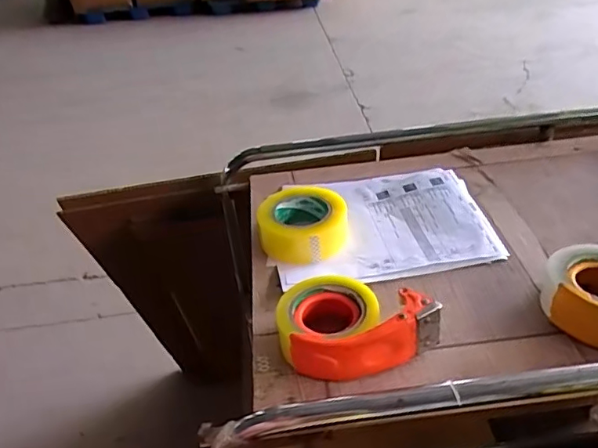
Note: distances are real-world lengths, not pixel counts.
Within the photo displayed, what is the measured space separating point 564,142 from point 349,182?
1.304ft

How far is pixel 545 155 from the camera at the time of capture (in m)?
0.903

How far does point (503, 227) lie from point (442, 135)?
0.264 meters

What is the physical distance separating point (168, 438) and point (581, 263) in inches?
52.24

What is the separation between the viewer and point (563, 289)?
0.557 m

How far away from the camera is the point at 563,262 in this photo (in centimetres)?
61.1

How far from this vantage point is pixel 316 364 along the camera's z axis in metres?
0.534

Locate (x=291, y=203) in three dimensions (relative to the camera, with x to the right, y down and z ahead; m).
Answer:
(-0.011, -0.030, 0.766)

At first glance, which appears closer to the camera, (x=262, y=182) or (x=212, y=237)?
(x=262, y=182)

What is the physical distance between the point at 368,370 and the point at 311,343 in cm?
7.3

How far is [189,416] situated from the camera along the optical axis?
1.561m

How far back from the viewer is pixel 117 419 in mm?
1605

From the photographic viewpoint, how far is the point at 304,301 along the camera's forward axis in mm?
591

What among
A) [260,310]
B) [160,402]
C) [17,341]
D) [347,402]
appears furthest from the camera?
[17,341]

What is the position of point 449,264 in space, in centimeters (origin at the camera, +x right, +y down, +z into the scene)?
(19.4, 5.2, 68.4)

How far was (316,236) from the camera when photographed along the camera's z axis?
69.2 centimetres

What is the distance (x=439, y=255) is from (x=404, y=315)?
184 mm

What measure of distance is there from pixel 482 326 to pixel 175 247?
0.683m

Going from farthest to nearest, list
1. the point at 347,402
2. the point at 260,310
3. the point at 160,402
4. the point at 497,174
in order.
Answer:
the point at 160,402 → the point at 497,174 → the point at 260,310 → the point at 347,402

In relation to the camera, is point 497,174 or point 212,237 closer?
point 497,174

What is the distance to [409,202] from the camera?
0.797 m

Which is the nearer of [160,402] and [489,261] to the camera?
[489,261]

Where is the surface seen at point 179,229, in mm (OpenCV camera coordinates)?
(-228, 10, 1017)
